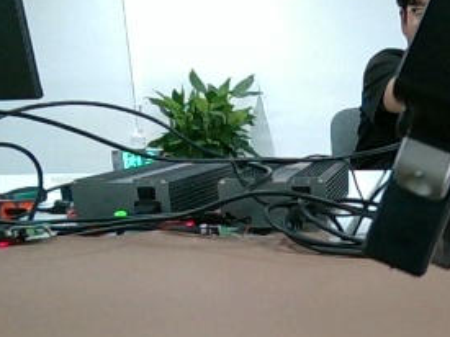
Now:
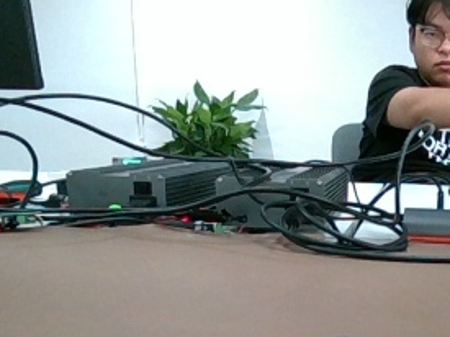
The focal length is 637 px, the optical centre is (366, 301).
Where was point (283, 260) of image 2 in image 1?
[289, 263]
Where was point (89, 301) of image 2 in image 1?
[103, 317]
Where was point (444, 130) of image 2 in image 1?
hidden
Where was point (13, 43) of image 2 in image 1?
[11, 54]
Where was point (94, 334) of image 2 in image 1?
out of view
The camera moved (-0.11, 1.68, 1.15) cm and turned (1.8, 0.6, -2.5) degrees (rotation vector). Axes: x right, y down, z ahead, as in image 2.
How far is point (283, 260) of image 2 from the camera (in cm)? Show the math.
In image 1: (289, 263)
Lens distortion: small
With the camera's turn undone = (289, 263) rotated by (-1.8, -0.6, 2.5) degrees = (284, 280)
Disparity in y = 280 - 260 = 20 px
Pixels from centre = 280 - 301 = -21 px
Depth = (focal length * move down - pixels from centre * move ahead) / disparity = (637 * 1.68 - (-21) * 1.15) / 20 = (1070.16 - (-24.15)) / 20 = 1094.31 / 20 = 54.7 cm
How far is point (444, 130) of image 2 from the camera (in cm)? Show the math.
In image 1: hidden, so can't triangulate
Estimated depth ~ 171.6 cm
